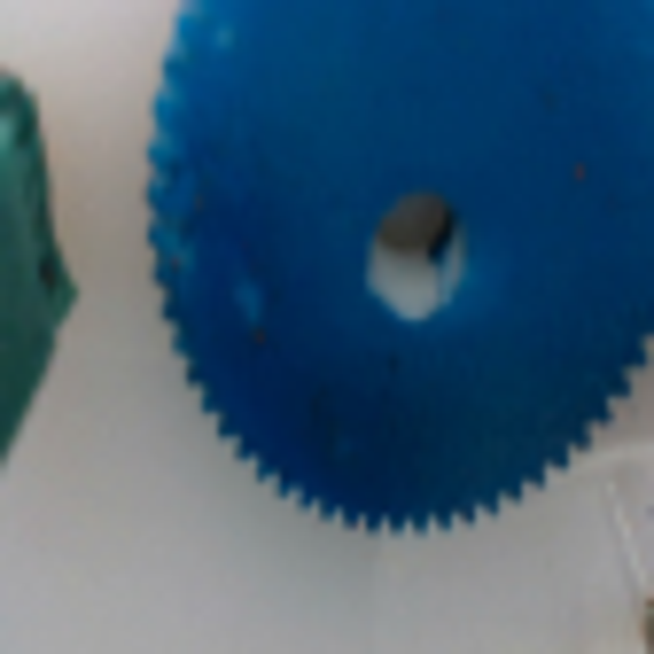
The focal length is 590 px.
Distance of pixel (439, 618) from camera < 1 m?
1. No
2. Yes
2
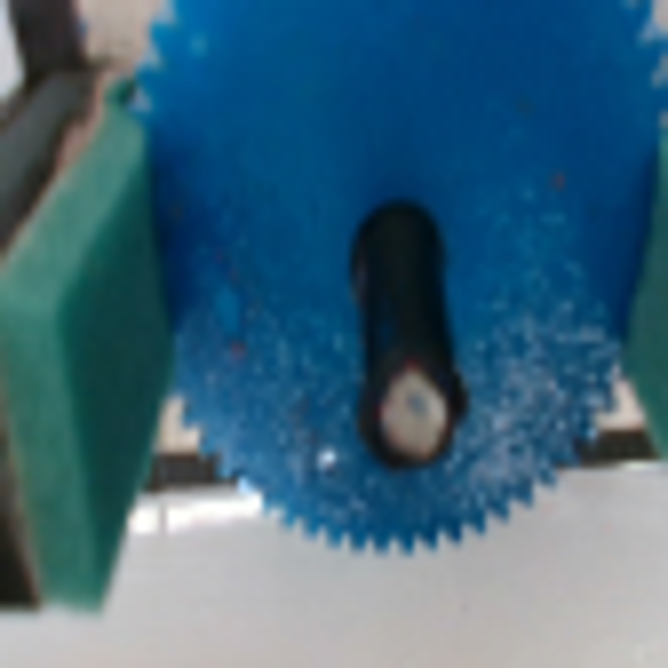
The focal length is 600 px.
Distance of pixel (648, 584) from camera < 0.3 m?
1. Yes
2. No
2
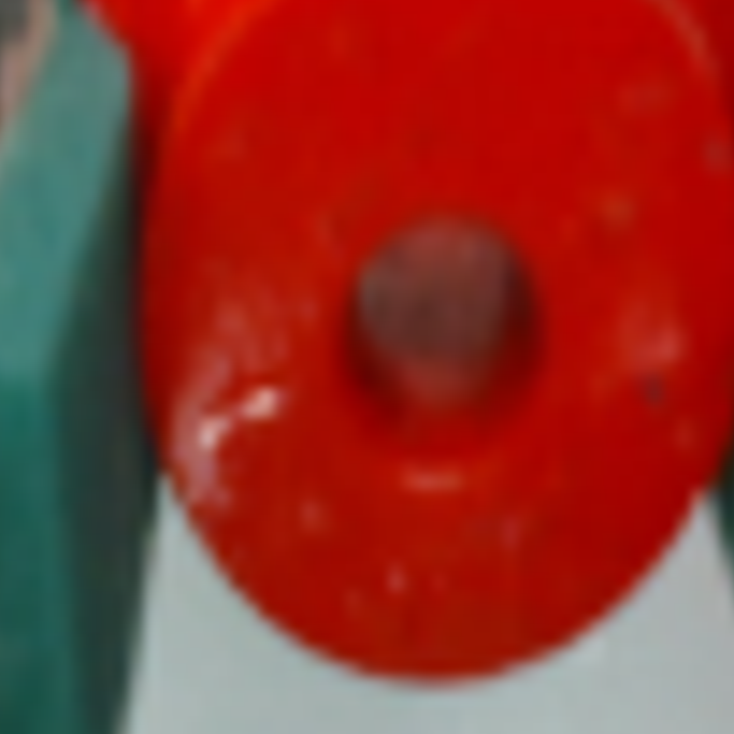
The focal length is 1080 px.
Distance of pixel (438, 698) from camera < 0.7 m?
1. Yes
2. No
1
